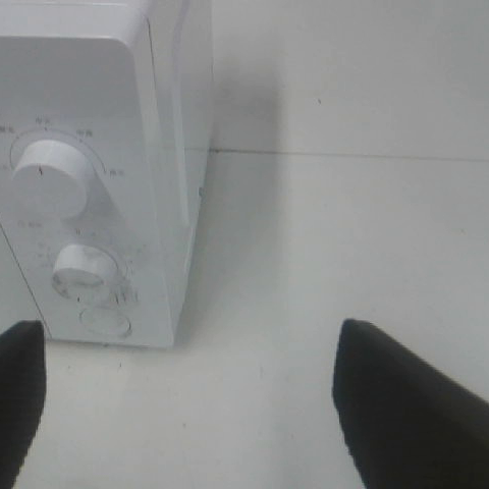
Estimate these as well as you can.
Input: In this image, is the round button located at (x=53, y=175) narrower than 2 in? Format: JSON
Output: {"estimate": true}
